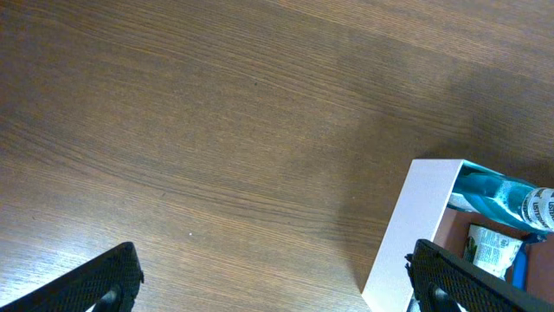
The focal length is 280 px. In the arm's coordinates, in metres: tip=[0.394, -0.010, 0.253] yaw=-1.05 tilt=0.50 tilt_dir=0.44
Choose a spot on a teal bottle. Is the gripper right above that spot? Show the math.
Teal bottle: at (514, 203)
Spot straight below the gripper: (268, 191)
Offset right in the picture ≈ 0.198 m
Offset up in the picture ≈ 0.003 m
Picture right, in the arm's axes = (cos(yaw), sin(yaw)) = (cos(-1.05), sin(-1.05)) = (0.498, -0.867)
Picture up, in the arm's axes = (-sin(yaw), cos(yaw)) = (0.867, 0.498)
Move = offset right × picture right + offset up × picture up = 0.198 × (0.498, -0.867) + 0.003 × (0.867, 0.498) = (0.101, -0.170) m
Goal = tip + move = (0.394, -0.010) + (0.101, -0.170) = (0.495, -0.180) m
Distance to move = √(0.101² + (-0.170)²) = 0.198 m
Lined up (within 0.02 m)? 0.198 ≥ 0.02, so no
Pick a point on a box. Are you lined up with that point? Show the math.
Box: at (421, 219)
Spot straight below the gripper: (268, 191)
Offset right in the picture ≈ 0.163 m
Offset up in the picture ≈ -0.023 m
Picture right, in the arm's axes = (cos(yaw), sin(yaw)) = (cos(-1.05), sin(-1.05)) = (0.498, -0.867)
Picture up, in the arm's axes = (-sin(yaw), cos(yaw)) = (0.867, 0.498)
Move = offset right × picture right + offset up × picture up = 0.163 × (0.498, -0.867) + (-0.023) × (0.867, 0.498) = (0.061, -0.153) m
Goal = tip + move = (0.394, -0.010) + (0.061, -0.153) = (0.455, -0.163) m
Distance to move = √(0.061² + (-0.153)²) = 0.165 m
Lined up (within 0.02 m)? 0.165 ≥ 0.02, so no
